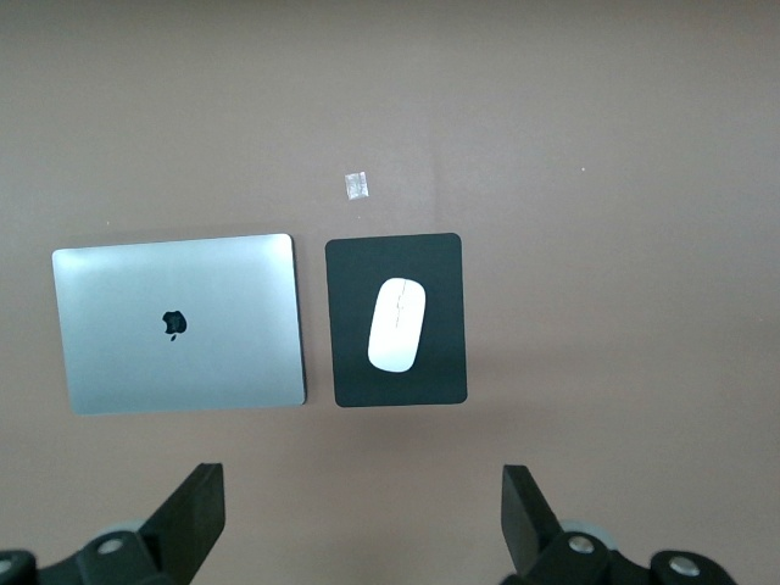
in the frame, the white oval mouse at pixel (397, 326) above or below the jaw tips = above
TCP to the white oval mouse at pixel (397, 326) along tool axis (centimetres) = 39.5
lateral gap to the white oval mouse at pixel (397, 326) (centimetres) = 1.4 right
